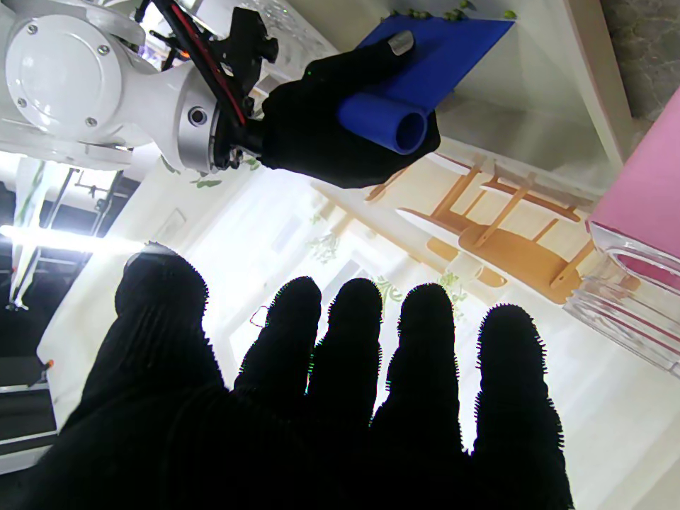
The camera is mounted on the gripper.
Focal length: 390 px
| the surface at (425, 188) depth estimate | 0.688m |
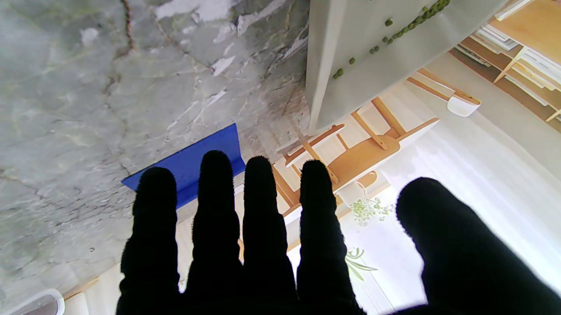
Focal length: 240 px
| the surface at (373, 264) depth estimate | 0.423m |
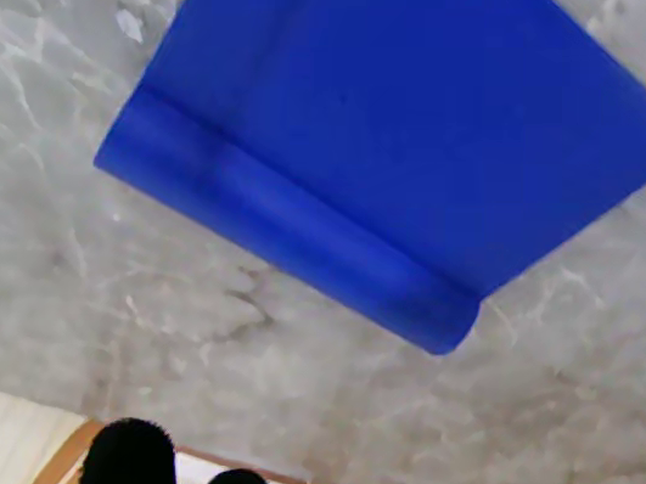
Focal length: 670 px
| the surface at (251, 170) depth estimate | 0.178m |
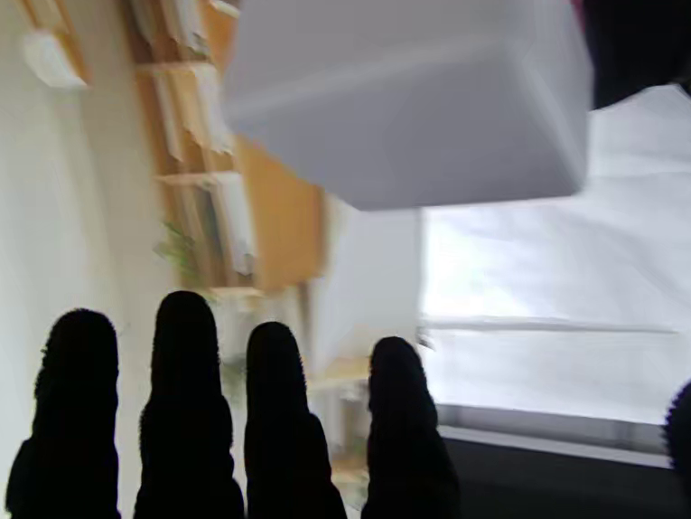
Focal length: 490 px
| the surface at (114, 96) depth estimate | 0.435m |
